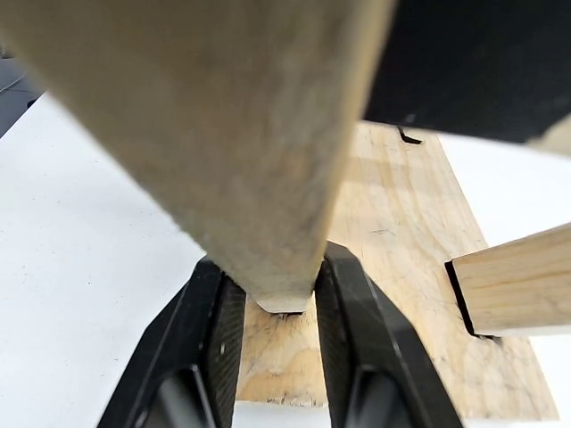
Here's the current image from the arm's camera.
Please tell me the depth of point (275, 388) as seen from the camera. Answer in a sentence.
Seen from the camera, point (275, 388) lies at a depth of 110 millimetres.
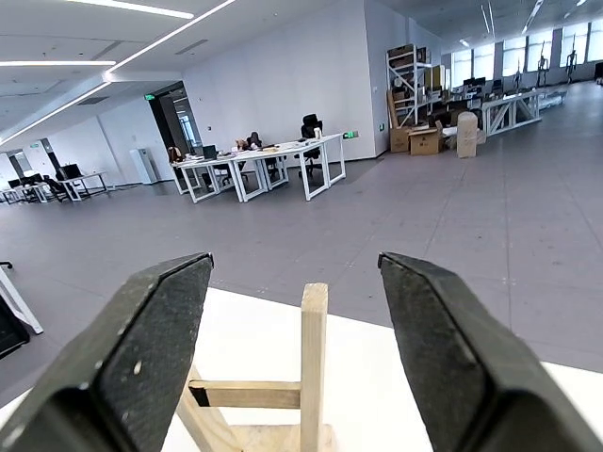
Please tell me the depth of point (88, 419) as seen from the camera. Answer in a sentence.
Seen from the camera, point (88, 419) lies at a depth of 52 millimetres.
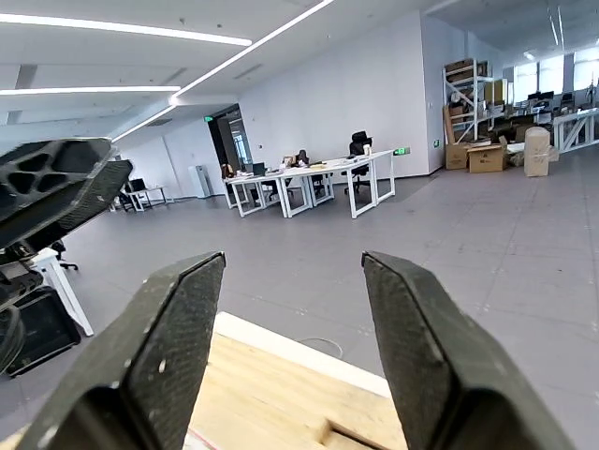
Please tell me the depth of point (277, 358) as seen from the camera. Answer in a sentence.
Seen from the camera, point (277, 358) lies at a depth of 496 millimetres.
